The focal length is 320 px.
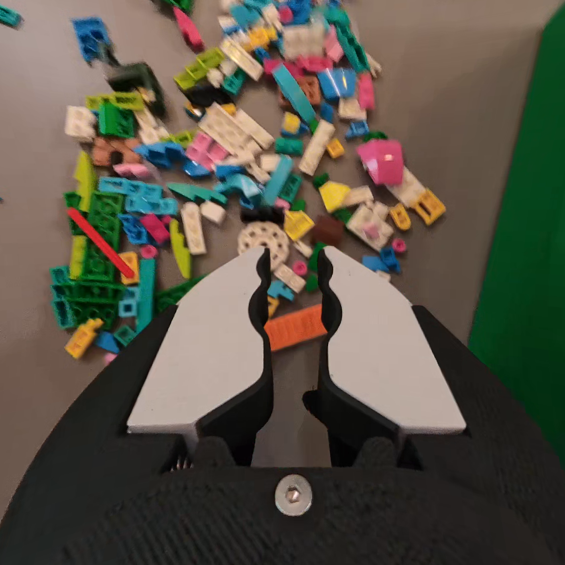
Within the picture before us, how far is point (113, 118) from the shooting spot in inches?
6.96

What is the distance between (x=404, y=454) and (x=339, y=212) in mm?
142

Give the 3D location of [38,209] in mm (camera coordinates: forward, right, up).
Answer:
(184, -133, 41)

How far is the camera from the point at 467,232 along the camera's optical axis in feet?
0.625

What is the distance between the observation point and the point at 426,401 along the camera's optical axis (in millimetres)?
68

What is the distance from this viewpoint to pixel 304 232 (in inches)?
7.21

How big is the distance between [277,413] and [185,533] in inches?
5.41

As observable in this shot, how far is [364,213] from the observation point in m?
0.180

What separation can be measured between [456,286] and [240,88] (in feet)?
0.576

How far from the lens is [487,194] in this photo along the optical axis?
19.3 cm

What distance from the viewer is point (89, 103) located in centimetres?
18.4

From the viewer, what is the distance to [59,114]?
0.615ft

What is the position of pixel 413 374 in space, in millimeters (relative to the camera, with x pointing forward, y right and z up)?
(73, 30, -21)

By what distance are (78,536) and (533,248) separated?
0.188 metres

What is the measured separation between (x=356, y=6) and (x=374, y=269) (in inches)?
6.72

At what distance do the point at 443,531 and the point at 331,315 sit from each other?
60 mm

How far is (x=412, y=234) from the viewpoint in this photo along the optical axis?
0.189m

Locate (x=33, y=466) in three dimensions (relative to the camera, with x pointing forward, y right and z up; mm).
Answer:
(61, -43, -32)
